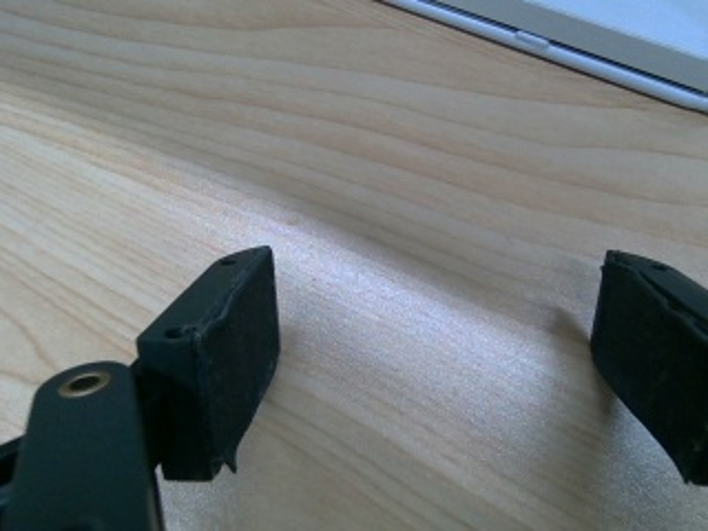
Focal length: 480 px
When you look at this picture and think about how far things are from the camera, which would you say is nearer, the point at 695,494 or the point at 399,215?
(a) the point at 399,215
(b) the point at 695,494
(b)
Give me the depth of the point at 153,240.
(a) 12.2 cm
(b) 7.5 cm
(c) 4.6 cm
(a)
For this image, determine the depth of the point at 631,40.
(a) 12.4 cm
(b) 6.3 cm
(a)
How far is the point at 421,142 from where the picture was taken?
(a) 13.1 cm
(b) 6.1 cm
(a)
